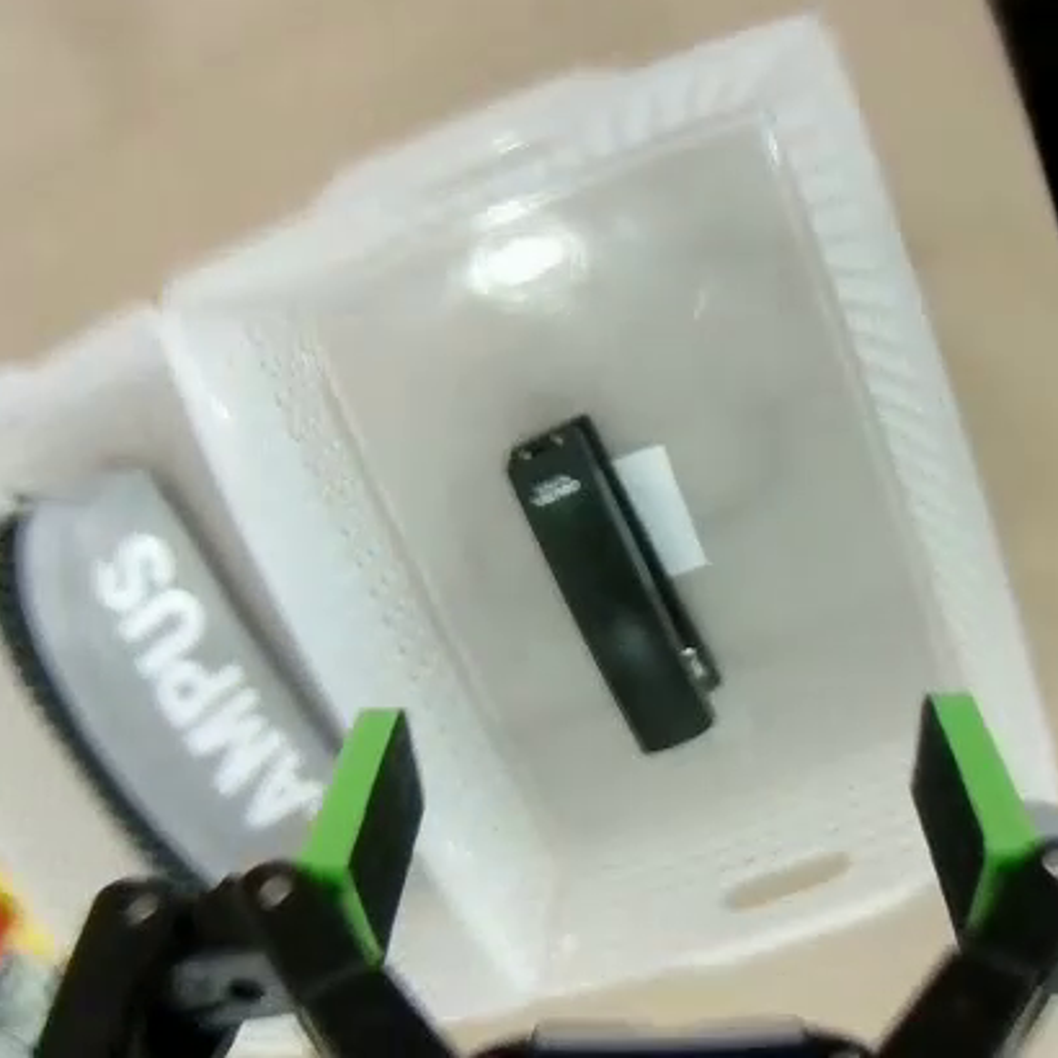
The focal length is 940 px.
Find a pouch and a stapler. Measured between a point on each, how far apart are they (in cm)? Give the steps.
Pouch: at (166, 646), depth ≈ 31.5 cm
Stapler: at (607, 579), depth ≈ 31.4 cm
Difference in the image plane ≈ 17.2 cm
Depth difference = 31.5 - 31.4 = 0.1 cm
Distance = sqrt(difference in the image plane^2 + depth difference^2) = sqrt(17.2^2 + 0.1^2) = 17.2 cm
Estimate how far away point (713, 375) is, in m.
0.34
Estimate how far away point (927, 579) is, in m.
0.35
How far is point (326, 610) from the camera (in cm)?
29.9
